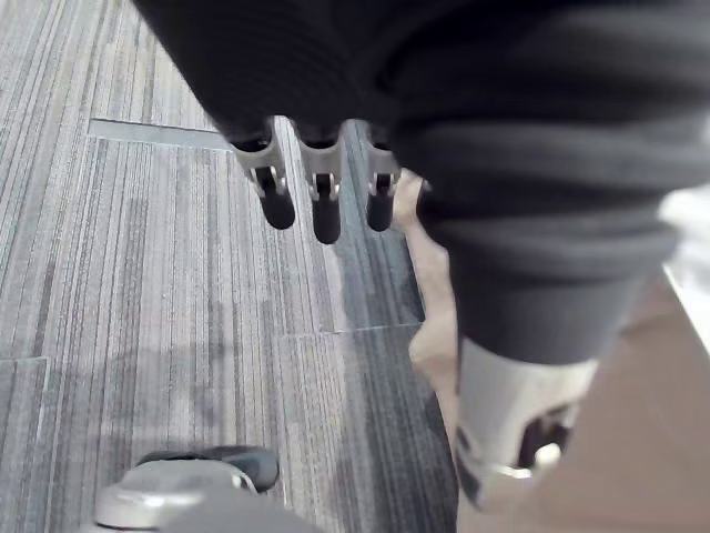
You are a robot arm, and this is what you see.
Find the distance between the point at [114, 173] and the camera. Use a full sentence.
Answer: Measured from the camera, the point at [114, 173] is 22.8 inches away.
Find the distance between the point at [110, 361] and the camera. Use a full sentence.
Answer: Measured from the camera, the point at [110, 361] is 18.7 inches away.
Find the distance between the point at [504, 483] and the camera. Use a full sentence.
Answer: Measured from the camera, the point at [504, 483] is 3.3 inches away.
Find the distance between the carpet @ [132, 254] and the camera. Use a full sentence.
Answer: Measured from the camera, the carpet @ [132, 254] is 21.2 inches away.
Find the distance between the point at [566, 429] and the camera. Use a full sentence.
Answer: Measured from the camera, the point at [566, 429] is 3.1 inches away.
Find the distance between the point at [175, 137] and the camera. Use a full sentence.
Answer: Measured from the camera, the point at [175, 137] is 25.7 inches away.
